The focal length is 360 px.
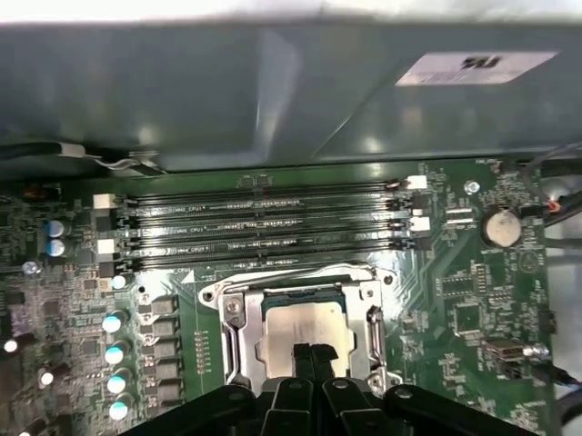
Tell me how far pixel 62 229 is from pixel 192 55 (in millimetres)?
132

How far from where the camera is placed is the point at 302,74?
0.269ft

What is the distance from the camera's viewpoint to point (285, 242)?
18.5 centimetres

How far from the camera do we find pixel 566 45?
73mm

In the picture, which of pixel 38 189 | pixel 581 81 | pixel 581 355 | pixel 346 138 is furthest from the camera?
pixel 581 355

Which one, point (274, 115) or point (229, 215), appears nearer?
point (274, 115)

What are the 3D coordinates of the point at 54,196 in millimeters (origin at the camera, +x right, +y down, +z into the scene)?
(-114, -12, 173)

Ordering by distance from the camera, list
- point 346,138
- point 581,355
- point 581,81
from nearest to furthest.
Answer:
point 581,81 → point 346,138 → point 581,355

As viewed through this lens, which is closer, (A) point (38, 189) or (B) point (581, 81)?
(B) point (581, 81)

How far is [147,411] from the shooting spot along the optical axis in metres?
0.177

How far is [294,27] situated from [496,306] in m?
0.196

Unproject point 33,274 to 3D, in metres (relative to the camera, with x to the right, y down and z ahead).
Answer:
(-0.123, 0.025, 0.171)

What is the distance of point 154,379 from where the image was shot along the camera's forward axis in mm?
177

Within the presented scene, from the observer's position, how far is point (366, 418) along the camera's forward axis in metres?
0.091

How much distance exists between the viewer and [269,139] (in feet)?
0.456

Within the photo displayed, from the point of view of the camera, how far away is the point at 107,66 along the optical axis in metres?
0.076

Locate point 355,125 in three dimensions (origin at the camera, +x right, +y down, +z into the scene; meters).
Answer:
(0.023, -0.033, 0.124)

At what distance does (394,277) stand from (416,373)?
54mm

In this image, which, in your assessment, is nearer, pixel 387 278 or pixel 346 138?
pixel 346 138

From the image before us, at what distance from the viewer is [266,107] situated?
0.104 meters

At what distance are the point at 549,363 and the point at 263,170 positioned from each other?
0.636ft

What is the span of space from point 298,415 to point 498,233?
0.513ft

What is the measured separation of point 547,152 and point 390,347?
13.2 cm
